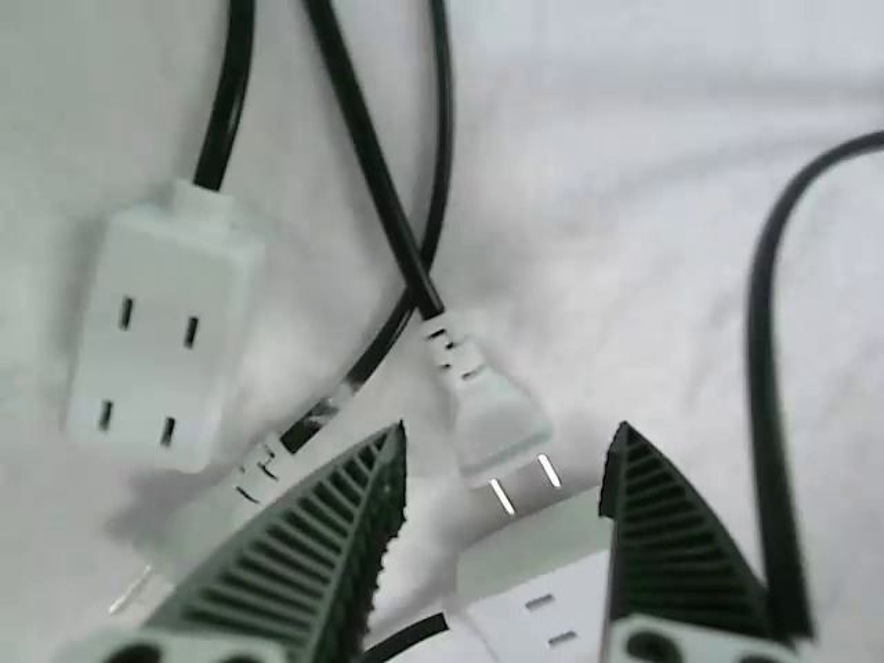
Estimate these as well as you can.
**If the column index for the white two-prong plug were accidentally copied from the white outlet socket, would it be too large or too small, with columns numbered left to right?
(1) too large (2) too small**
2

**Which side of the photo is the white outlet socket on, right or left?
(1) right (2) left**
2

